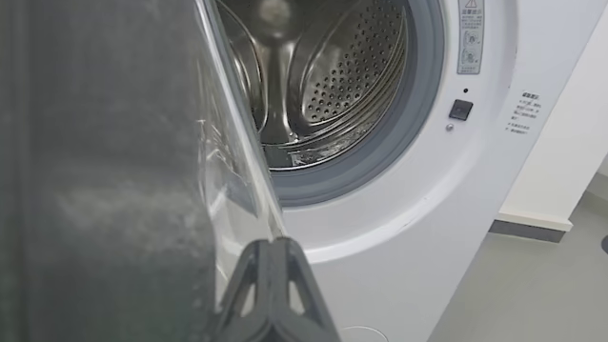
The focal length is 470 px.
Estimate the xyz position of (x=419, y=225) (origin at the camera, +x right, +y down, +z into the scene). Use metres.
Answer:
(0.145, 0.069, 0.589)

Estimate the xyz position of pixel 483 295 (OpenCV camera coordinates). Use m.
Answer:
(0.410, 0.286, 1.051)

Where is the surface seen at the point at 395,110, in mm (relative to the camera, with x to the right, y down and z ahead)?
(106, -68, 554)

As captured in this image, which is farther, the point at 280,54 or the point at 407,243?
the point at 280,54

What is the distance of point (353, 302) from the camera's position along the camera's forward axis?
0.642m

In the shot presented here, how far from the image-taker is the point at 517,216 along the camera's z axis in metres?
1.304

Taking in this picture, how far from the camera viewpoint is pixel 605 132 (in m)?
1.231

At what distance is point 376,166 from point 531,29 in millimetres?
213

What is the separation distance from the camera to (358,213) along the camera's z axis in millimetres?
596

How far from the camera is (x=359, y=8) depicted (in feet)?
2.822

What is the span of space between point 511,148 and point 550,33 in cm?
12.6

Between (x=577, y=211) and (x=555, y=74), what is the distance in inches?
51.82

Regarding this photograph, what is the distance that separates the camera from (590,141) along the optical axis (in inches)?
48.82

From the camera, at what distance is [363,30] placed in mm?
877

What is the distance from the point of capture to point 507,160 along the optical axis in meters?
0.555

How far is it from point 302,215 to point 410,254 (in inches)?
5.99

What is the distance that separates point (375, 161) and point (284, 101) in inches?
15.53

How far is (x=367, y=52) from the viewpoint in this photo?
0.895 meters

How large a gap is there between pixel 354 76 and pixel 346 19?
0.337 feet

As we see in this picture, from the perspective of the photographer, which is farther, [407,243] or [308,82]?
[308,82]
